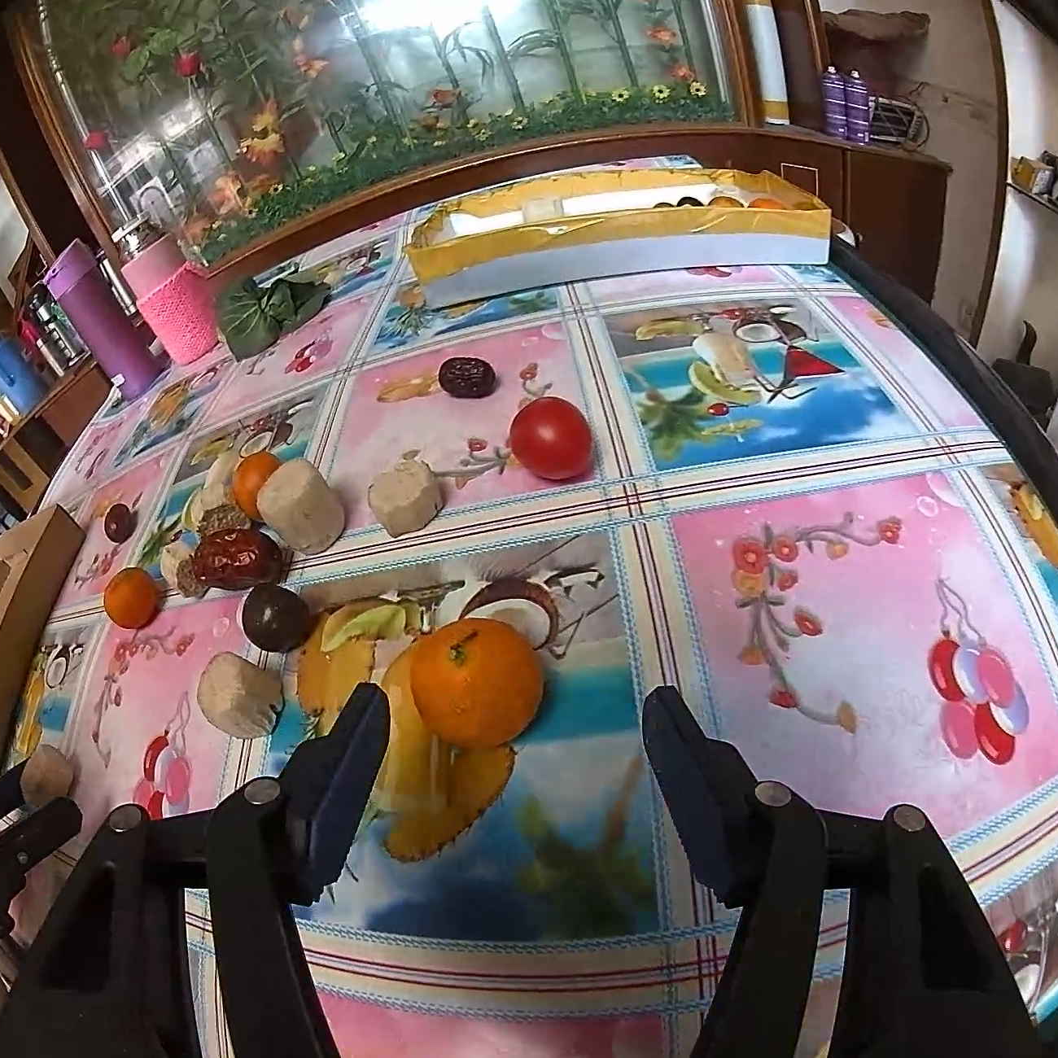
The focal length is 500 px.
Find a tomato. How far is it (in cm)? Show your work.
Pixel: (552, 438)
Opposite edges: (550, 394), (550, 482)
Size in pixels = 482 - 394 = 88 px
Actual size ≈ 3.3 cm
Depth = focal length · actual size / size in pixels = 500 · 3.3 / 88 = 18.8 cm
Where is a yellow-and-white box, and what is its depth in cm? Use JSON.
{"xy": [619, 225], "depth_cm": 24.9}
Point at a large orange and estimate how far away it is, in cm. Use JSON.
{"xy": [477, 682], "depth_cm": 12.0}
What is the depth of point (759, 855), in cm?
6.0
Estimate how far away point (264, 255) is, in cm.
104.9
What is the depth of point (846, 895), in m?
0.081
